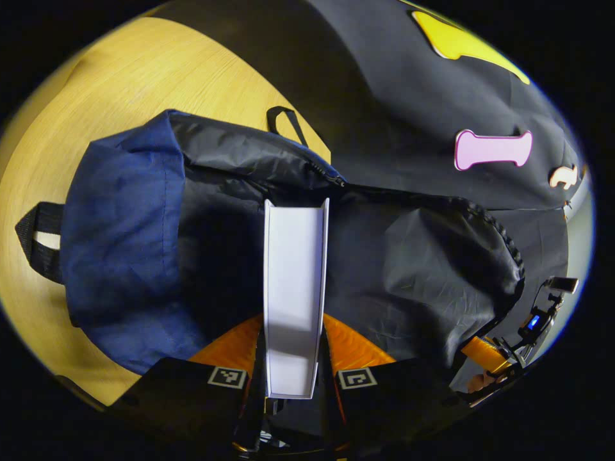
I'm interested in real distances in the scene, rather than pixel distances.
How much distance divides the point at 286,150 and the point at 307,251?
0.434 feet

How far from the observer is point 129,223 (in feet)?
0.352

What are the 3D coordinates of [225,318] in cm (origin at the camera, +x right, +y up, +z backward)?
(-8.4, -10.4, -18.3)

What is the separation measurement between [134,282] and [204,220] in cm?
9.9

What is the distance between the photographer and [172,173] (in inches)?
5.21

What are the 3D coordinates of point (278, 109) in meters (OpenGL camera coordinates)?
(-0.051, 0.256, -0.316)

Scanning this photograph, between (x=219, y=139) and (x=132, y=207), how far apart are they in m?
0.100

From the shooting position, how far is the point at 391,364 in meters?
0.066

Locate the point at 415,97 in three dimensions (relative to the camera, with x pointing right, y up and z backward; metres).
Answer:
(0.203, 0.277, -0.260)

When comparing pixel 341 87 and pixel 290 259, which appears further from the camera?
pixel 341 87

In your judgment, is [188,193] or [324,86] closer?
[188,193]

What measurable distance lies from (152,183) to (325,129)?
449mm

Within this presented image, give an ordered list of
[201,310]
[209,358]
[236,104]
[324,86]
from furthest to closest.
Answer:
[324,86] > [236,104] > [201,310] > [209,358]

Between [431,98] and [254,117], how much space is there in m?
0.324

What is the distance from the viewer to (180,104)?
15.4 cm

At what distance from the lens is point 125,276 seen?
0.105 meters

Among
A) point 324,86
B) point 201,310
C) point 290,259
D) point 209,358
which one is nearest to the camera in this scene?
point 209,358

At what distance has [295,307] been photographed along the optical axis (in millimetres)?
120

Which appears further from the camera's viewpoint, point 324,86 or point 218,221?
point 324,86

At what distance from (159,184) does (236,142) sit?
0.083 metres

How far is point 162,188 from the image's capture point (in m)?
0.127

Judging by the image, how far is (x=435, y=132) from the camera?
0.343m

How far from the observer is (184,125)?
0.131 meters
